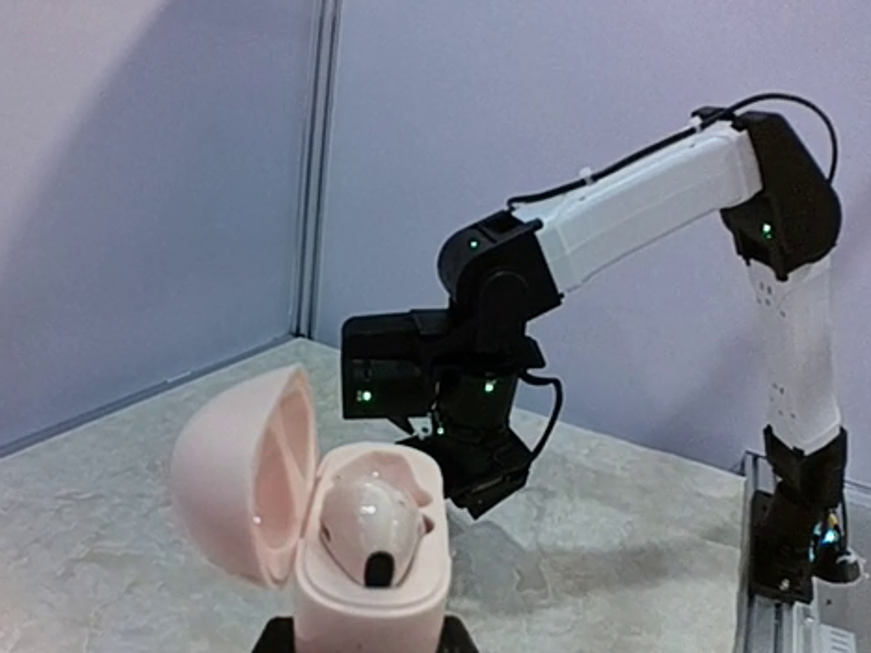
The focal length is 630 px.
Quick one: is the earbud at 373,527 under 0.99 inches wide? Yes.
What's the range from the camera to the pale pink charging case at 248,477? The depth is 2.9 inches.
